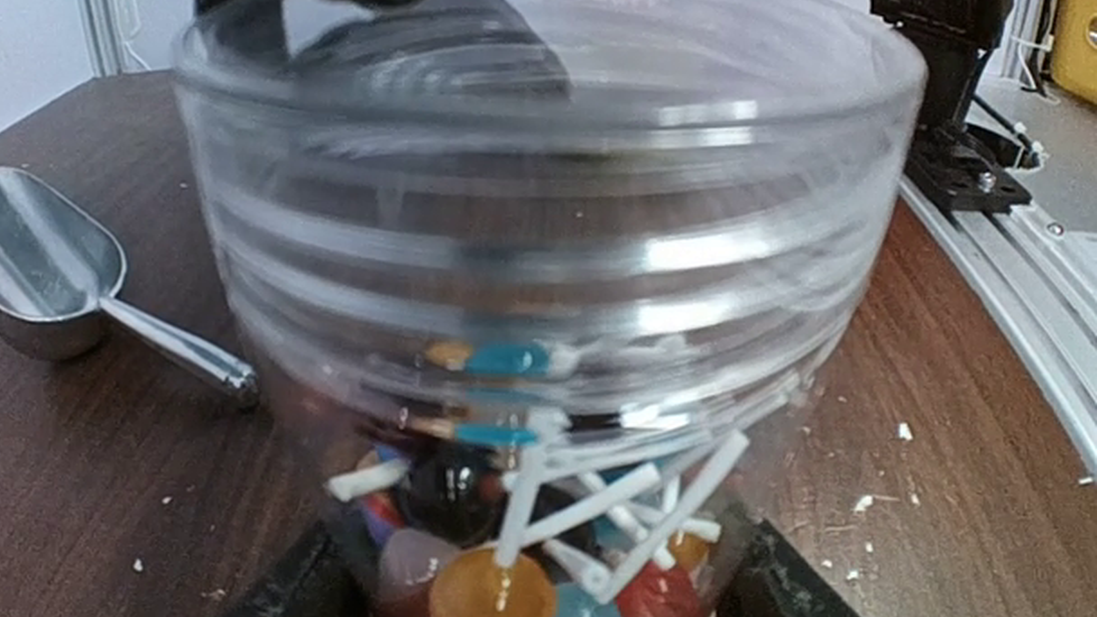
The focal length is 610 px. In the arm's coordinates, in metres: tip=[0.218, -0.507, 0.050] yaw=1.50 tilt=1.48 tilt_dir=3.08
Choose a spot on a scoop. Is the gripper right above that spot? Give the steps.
Scoop: pixel (44, 264)
Where the gripper would land: (541, 547)
Offset right in the picture ≈ -0.194 m
Offset up in the picture ≈ 0.096 m
Picture right, in the arm's axes = (cos(yaw), sin(yaw)) = (cos(1.50), sin(1.50)) = (0.071, 0.997)
Picture up, in the arm's axes = (-sin(yaw), cos(yaw)) = (-0.997, 0.071)
Move = offset right × picture right + offset up × picture up = -0.194 × (0.071, 0.997) + 0.096 × (-0.997, 0.071) = (-0.109, -0.187) m
New position = tip + move = (0.218, -0.507) + (-0.109, -0.187) = (0.109, -0.694) m
Distance to move = √((-0.109)² + (-0.187)²) = 0.216 m
Lined up (within 0.02 m)? 0.216 ≥ 0.02, so no
